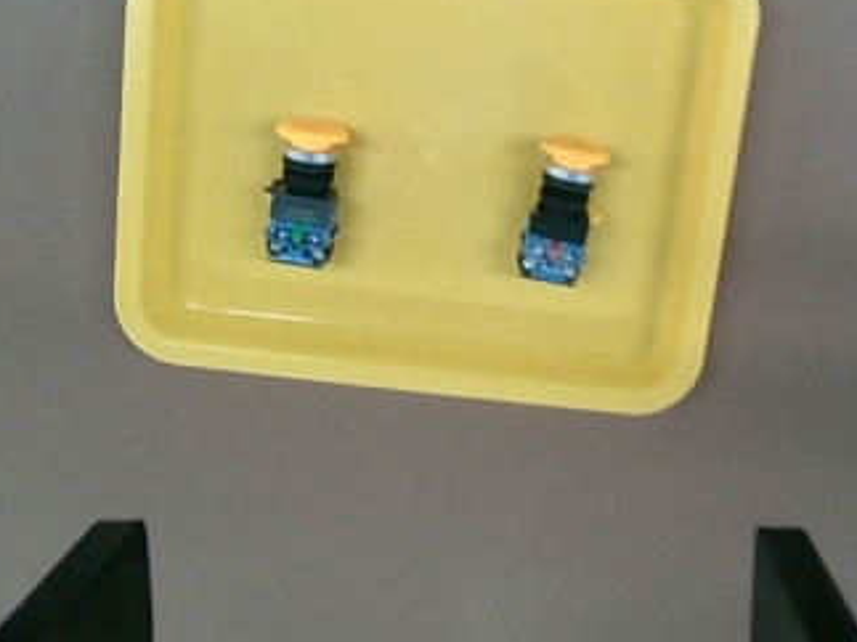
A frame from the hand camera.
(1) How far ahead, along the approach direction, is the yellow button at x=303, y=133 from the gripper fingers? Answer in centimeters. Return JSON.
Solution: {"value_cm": 39.8}
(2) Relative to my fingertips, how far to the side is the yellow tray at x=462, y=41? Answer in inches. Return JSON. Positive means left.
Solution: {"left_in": 0.9}
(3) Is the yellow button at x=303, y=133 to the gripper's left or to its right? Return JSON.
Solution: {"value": "left"}
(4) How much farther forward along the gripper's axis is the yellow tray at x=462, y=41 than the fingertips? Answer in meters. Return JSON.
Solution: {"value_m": 0.422}
